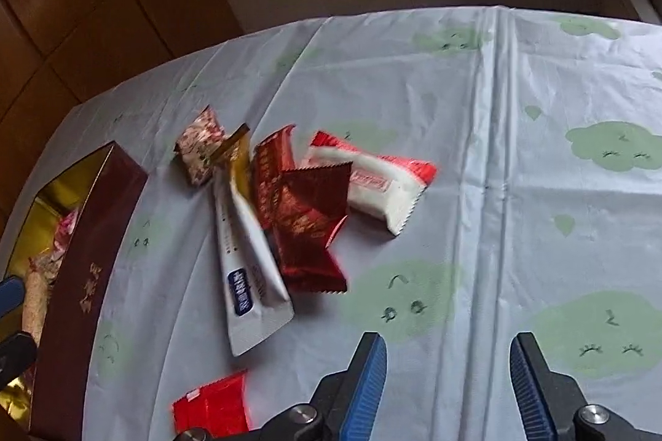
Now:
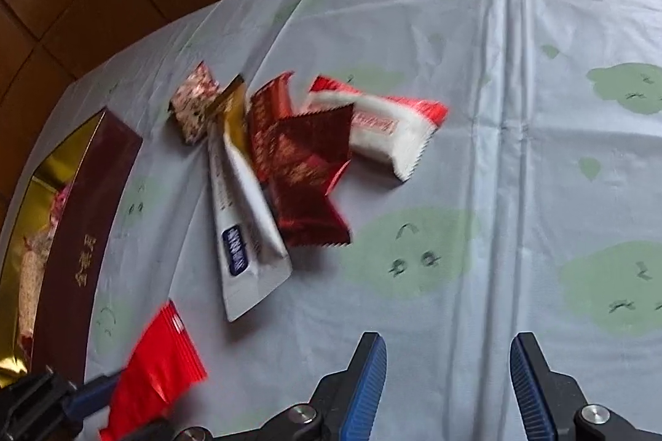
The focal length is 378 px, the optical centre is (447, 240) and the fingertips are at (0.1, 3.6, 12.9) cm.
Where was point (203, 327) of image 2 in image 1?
[208, 362]
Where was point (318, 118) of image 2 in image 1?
[318, 174]
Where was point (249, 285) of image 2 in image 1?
[253, 325]
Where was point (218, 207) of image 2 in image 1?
[224, 250]
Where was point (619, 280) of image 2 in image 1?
[589, 327]
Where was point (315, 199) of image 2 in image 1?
[316, 250]
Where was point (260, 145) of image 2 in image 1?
[264, 195]
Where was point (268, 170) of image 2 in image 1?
[271, 219]
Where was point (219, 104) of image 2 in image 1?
[224, 151]
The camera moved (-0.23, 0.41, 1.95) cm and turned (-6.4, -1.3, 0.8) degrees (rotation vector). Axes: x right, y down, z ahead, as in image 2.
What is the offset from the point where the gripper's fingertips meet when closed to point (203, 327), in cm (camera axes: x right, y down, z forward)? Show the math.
Same point in image 1: (208, 362)
Lens distortion: too large to triangulate
Depth by eye ~ 17.4 cm
Right of the camera ~ -13.5 cm
Down from the camera ~ 4.8 cm
Offset = (right, down, depth) - fingertips = (-13.5, 4.8, 17.4) - (0.1, 3.6, 12.9) = (-13.6, 1.2, 4.5) cm
Is that point where the fingertips would close? no
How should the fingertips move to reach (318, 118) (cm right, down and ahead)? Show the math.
Same point in image 1: (318, 174)
Lens distortion: too large to triangulate
Depth by eye ~ 18.3 cm
Right of the camera ~ -6.8 cm
Down from the camera ~ -6.4 cm
Offset = (right, down, depth) - fingertips = (-6.8, -6.4, 18.3) - (0.1, 3.6, 12.9) = (-6.9, -10.0, 5.4) cm
Is that point where the fingertips would close? no
